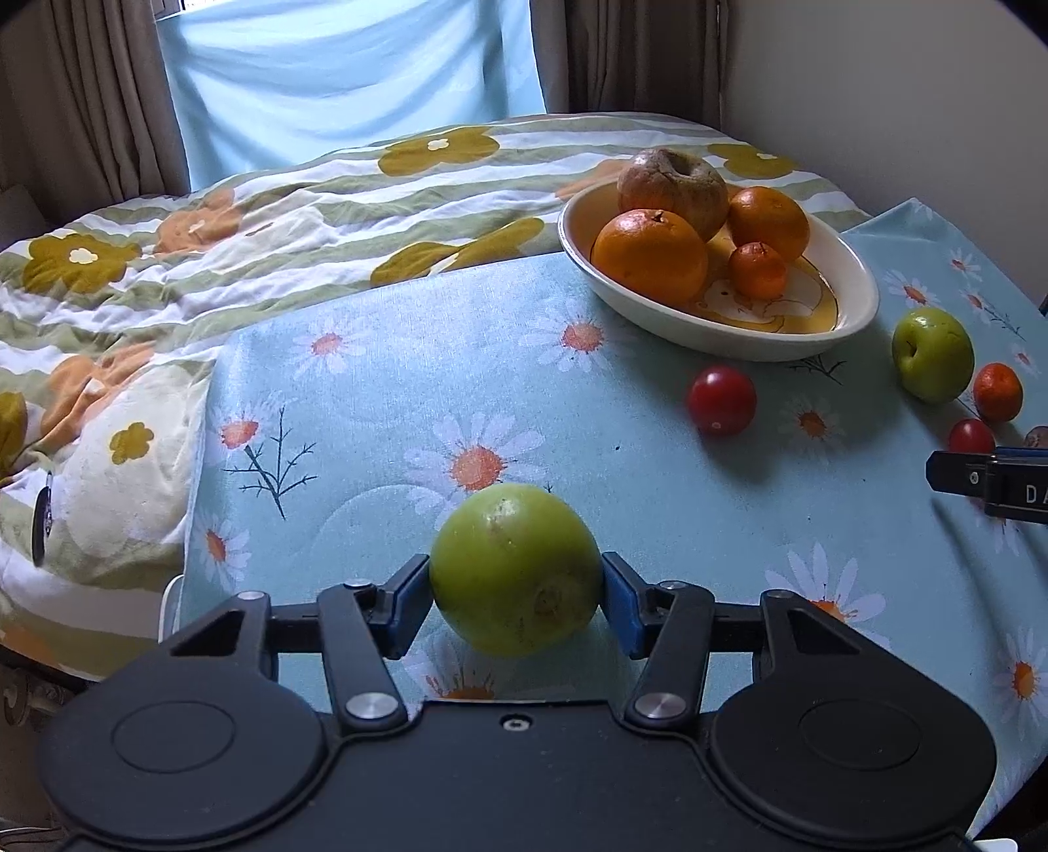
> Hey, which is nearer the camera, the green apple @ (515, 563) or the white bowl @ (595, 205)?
The closer one is the green apple.
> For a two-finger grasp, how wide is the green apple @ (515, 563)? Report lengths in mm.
Probably around 46 mm.
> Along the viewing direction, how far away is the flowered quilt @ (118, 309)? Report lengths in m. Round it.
The flowered quilt @ (118, 309) sits about 0.67 m away.
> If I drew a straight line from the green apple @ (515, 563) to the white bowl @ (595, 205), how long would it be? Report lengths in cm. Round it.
Best guess: 26 cm.
